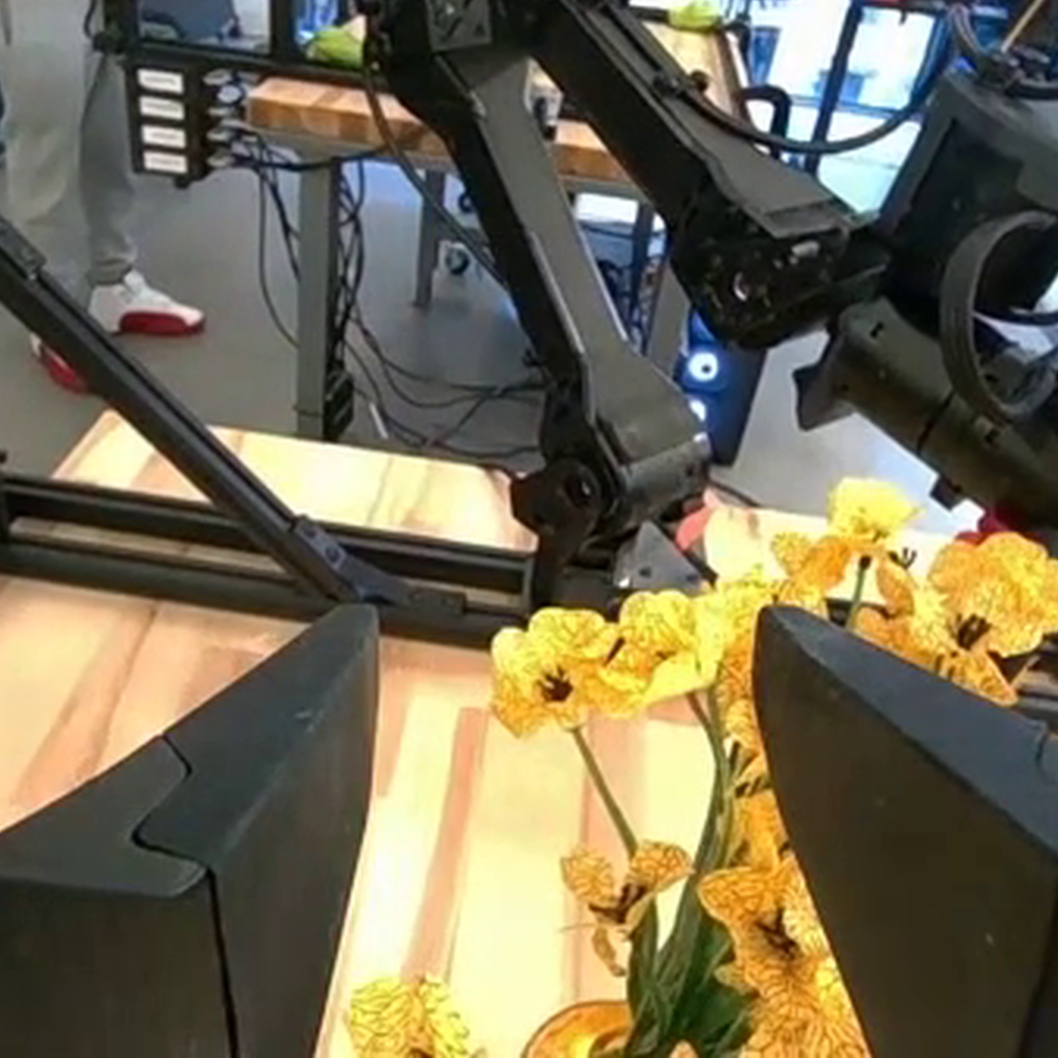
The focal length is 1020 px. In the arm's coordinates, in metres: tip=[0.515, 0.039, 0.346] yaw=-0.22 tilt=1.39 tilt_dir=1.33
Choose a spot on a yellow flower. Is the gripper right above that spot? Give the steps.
Yellow flower: pixel (615, 896)
Where the gripper would land: below the image
Gap right in the image ≈ 0.026 m
Gap up in the image ≈ 0.053 m
Image right, in the arm's axes = (cos(yaw), sin(yaw)) = (cos(-0.22), sin(-0.22)) = (0.976, -0.218)
Image up, in the arm's axes = (-sin(yaw), cos(yaw)) = (0.218, 0.976)
Move = gap right * image right + gap up * image up = 0.026 * (0.976, -0.218) + 0.053 * (0.218, 0.976) = (0.037, 0.046) m
New position = tip + move = (0.515, 0.039) + (0.037, 0.046) = (0.552, 0.085) m
Distance to move = sqrt(0.037^2 + 0.046^2) = 0.059 m
Lined up (within 0.02 m)? 0.059 >= 0.02, so no
